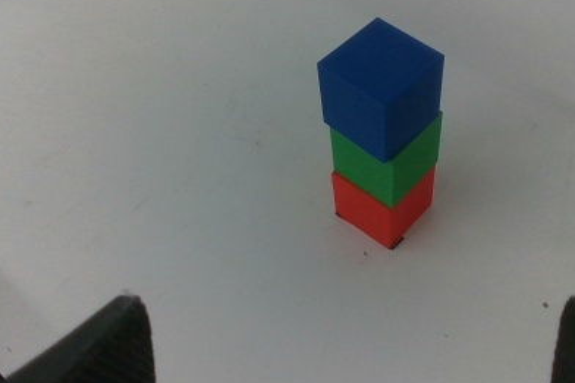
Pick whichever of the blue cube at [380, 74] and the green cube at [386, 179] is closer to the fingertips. The blue cube is the closer one.
